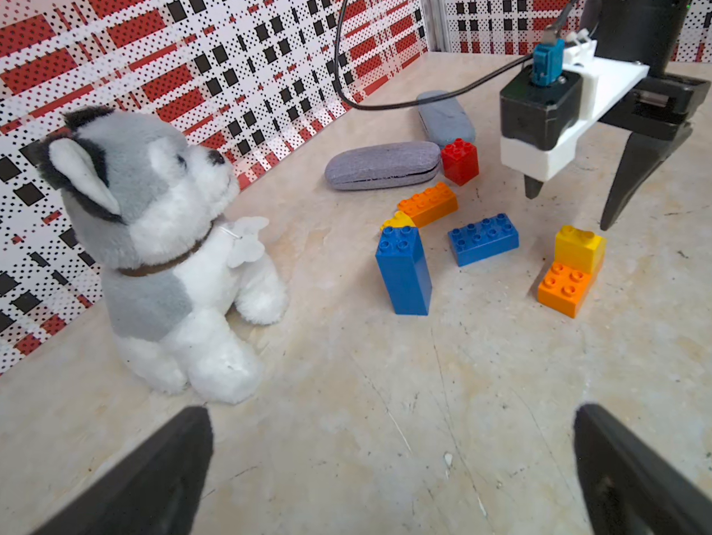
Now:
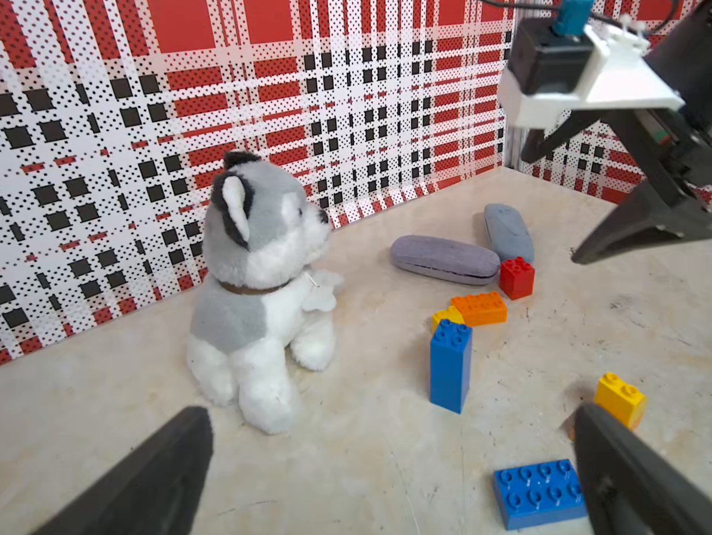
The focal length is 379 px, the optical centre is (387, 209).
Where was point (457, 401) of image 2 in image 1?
[421, 303]
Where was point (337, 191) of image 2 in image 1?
[255, 130]
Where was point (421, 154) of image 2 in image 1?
[338, 62]
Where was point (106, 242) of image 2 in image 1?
out of view
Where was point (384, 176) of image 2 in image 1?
[303, 98]
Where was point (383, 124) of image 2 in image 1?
[282, 38]
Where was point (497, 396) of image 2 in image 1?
[461, 285]
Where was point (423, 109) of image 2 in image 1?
[324, 8]
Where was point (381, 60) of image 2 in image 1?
out of view
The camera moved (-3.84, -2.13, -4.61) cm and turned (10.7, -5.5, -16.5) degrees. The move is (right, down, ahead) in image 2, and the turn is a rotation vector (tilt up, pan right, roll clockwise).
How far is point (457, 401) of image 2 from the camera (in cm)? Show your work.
Match in image 1: (421, 303)
Lens distortion: small, but non-square pixels can throw off triangulation
Depth ≈ 36.3 cm
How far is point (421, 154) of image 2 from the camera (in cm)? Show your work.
Match in image 1: (338, 62)
Lens distortion: small, but non-square pixels can throw off triangulation
Depth ≈ 80.9 cm
